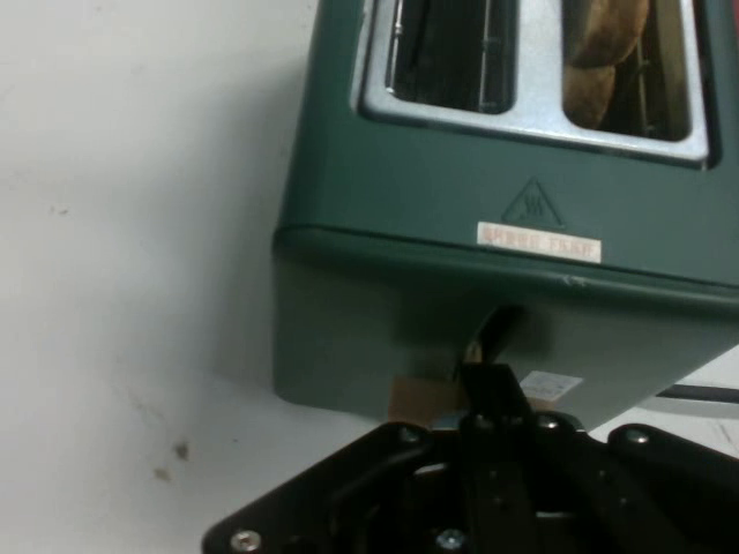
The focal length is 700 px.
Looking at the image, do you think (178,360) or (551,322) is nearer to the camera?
(551,322)

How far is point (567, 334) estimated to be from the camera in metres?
0.189

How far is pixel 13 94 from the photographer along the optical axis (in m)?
0.365

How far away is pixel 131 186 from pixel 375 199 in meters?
0.218

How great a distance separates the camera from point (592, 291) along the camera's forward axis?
0.556 ft

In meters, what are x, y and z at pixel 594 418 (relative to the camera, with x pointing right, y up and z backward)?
(0.084, -0.054, -0.264)

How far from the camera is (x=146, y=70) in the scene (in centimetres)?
37.9

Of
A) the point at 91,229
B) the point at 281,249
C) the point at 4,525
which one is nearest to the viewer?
the point at 281,249

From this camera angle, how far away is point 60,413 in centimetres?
30.3

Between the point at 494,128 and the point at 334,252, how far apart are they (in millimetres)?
54

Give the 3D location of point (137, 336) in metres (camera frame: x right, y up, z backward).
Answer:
(-0.106, -0.028, -0.320)

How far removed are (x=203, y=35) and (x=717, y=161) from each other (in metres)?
0.295

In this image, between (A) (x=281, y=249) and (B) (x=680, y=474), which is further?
(A) (x=281, y=249)

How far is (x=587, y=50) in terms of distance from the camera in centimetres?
19.9

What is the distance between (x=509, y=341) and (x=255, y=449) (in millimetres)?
151

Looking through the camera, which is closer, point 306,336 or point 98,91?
point 306,336

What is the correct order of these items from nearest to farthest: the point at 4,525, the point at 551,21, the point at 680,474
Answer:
1. the point at 680,474
2. the point at 551,21
3. the point at 4,525

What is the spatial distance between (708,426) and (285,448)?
0.197m

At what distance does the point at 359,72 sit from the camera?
0.612 feet

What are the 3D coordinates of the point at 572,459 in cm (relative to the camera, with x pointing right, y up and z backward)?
(3.5, -3.2, -12.0)

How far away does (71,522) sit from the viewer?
11.29 inches

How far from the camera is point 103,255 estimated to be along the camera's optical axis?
13.16 inches

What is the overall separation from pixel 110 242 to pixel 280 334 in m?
0.154
